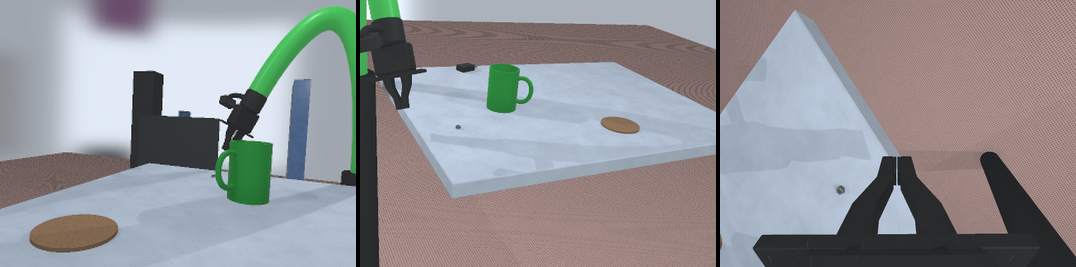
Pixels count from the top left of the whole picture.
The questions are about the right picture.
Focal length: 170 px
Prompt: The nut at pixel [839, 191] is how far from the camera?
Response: Depth: 21.7 centimeters.

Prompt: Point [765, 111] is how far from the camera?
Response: Depth: 23.9 centimeters.

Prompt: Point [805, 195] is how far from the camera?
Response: Depth: 24.2 centimeters.

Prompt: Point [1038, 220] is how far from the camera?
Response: Depth: 36.2 centimeters.

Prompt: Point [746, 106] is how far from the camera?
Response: Depth: 25.0 centimeters.

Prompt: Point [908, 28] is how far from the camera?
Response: Depth: 89.5 centimeters.

